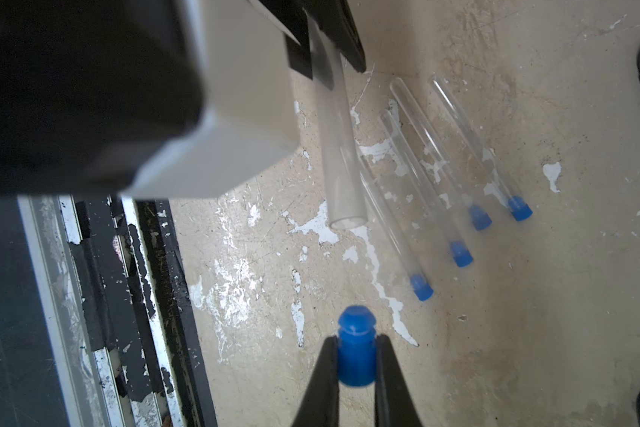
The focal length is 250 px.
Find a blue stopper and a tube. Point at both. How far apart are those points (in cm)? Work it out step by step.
Blue stopper: pixel (357, 332), depth ≈ 8.7 cm
Tube: pixel (505, 186), depth ≈ 25.9 cm
Gap in the image plane ≈ 16.7 cm
Depth gap = 25.9 - 8.7 = 17.2 cm
Straight-line distance = √(gap in the image plane² + depth gap²) = √(16.7² + 17.2²) = 24.0 cm
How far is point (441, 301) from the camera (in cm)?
25.5
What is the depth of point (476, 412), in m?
0.26
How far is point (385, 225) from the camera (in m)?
0.25
